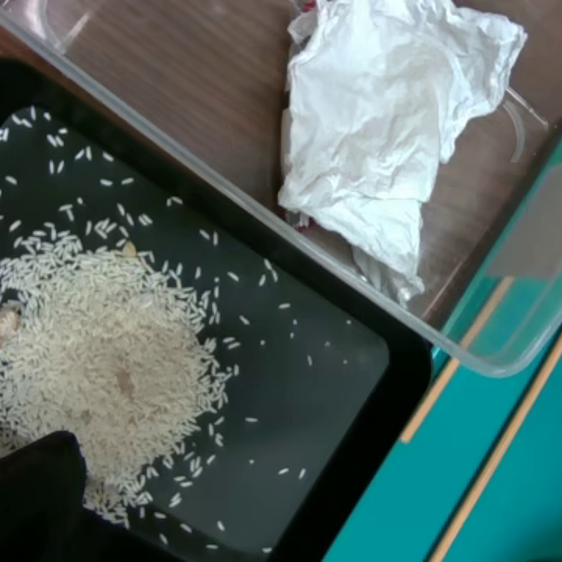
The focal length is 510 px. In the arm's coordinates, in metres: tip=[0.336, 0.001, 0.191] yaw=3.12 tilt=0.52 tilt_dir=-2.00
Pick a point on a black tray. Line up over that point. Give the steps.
Black tray: at (359, 395)
Going straight down, the gripper lands at: (253, 346)
Offset right in the image ≈ 0.063 m
Offset up in the image ≈ -0.030 m
Image right, in the arm's axes = (cos(yaw), sin(yaw)) = (cos(3.12), sin(3.12)) = (-1.000, 0.022)
Image up, in the arm's axes = (-sin(yaw), cos(yaw)) = (-0.022, -1.000)
Move = offset right * image right + offset up * image up = 0.063 * (-1.000, 0.022) + (-0.030) * (-0.022, -1.000) = (-0.062, 0.031) m
New position = tip + move = (0.336, 0.001) + (-0.062, 0.031) = (0.274, 0.032) m
Distance to move = sqrt((-0.062)^2 + 0.031^2) = 0.069 m
Lined up already (within 0.02 m)? 0.069 >= 0.02, so no
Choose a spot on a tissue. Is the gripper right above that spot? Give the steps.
Tissue: at (400, 67)
Going straight down, the gripper lands at: (253, 346)
Offset right in the image ≈ 0.069 m
Offset up in the image ≈ 0.145 m
Image right, in the arm's axes = (cos(yaw), sin(yaw)) = (cos(3.12), sin(3.12)) = (-1.000, 0.022)
Image up, in the arm's axes = (-sin(yaw), cos(yaw)) = (-0.022, -1.000)
Move = offset right * image right + offset up * image up = 0.069 * (-1.000, 0.022) + 0.145 * (-0.022, -1.000) = (-0.072, -0.143) m
New position = tip + move = (0.336, 0.001) + (-0.072, -0.143) = (0.264, -0.142) m
Distance to move = sqrt((-0.072)^2 + (-0.143)^2) = 0.160 m
Lined up (within 0.02 m)? 0.160 >= 0.02, so no
